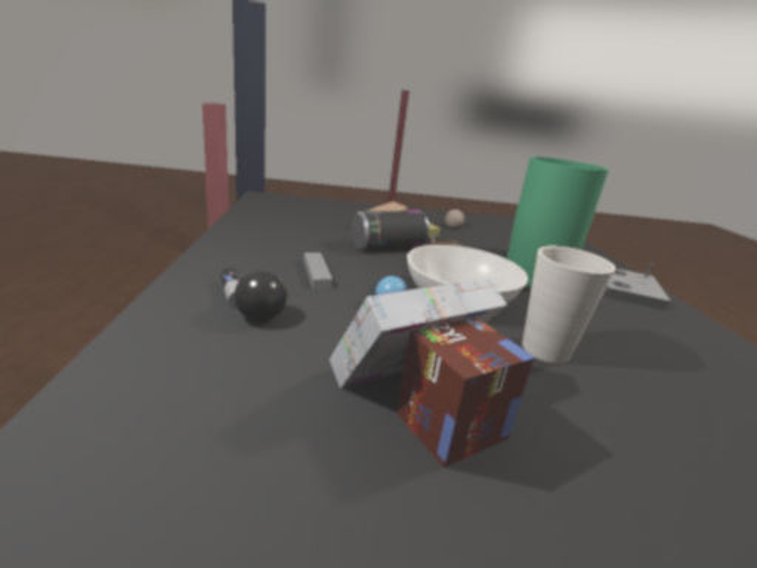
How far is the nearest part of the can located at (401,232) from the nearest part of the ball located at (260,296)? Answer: 23.0 cm
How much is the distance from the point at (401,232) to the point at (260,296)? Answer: 32.6 cm
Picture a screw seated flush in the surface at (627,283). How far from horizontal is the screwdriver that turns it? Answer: 84 deg
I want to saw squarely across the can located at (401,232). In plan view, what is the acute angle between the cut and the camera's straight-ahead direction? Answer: 25 deg
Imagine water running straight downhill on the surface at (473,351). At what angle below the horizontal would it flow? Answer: 0 deg
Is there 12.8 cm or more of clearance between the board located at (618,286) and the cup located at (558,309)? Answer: yes
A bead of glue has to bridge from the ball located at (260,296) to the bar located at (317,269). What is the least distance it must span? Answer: 7.3 cm
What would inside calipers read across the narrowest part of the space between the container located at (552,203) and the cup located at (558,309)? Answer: 14.1 cm
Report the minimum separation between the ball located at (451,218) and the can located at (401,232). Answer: 14.7 cm
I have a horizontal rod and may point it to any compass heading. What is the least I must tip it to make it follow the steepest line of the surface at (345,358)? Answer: 90 deg
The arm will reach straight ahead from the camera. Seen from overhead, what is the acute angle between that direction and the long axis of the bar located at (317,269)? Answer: 19 deg
